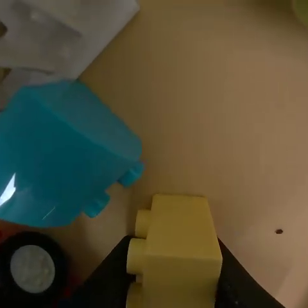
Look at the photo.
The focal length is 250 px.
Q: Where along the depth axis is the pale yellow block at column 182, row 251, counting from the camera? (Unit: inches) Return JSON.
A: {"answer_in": 2.5}
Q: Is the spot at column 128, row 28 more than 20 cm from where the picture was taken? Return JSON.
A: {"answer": false}
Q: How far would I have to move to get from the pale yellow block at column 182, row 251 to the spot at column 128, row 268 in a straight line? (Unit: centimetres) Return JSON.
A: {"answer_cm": 1.6}
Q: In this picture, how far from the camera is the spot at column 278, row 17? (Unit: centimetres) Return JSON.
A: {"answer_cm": 7.0}
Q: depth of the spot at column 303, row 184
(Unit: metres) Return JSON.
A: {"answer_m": 0.084}
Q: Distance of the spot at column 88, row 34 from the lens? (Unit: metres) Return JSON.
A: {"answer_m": 0.071}
